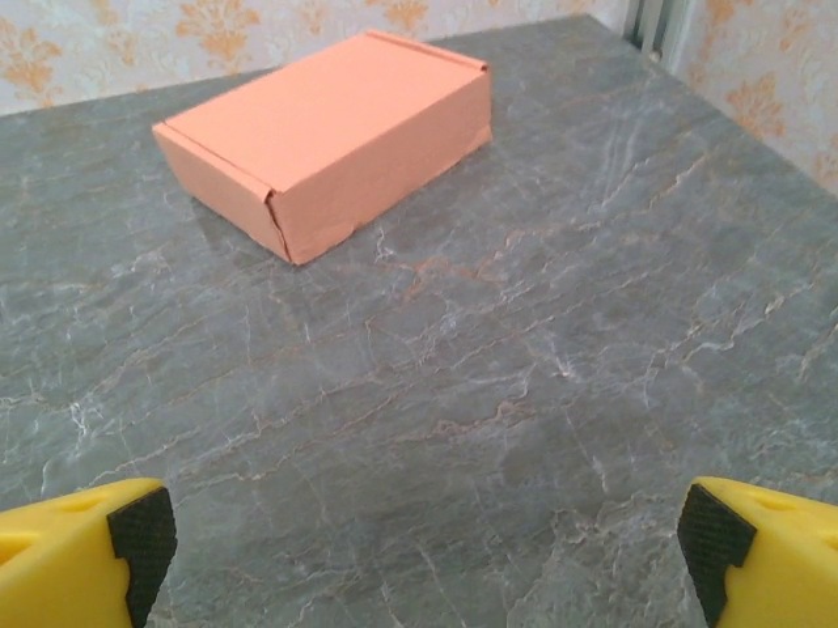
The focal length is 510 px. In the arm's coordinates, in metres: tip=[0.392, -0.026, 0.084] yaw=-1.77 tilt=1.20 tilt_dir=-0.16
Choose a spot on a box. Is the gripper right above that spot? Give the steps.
Box: pixel (307, 151)
Spot straight below the gripper: (449, 600)
Gap right in the image ≈ -0.058 m
Gap up in the image ≈ 0.175 m
Image right, in the arm's axes = (cos(yaw), sin(yaw)) = (cos(-1.77), sin(-1.77)) = (-0.198, -0.980)
Image up, in the arm's axes = (-sin(yaw), cos(yaw)) = (0.980, -0.198)
Move = gap right * image right + gap up * image up = -0.058 * (-0.198, -0.980) + 0.175 * (0.980, -0.198) = (0.183, 0.022) m
New position = tip + move = (0.392, -0.026) + (0.183, 0.022) = (0.575, -0.004) m
Length of the move = sqrt(0.183^2 + 0.022^2) = 0.184 m
Lined up (within 0.02 m)? 0.184 >= 0.02, so no
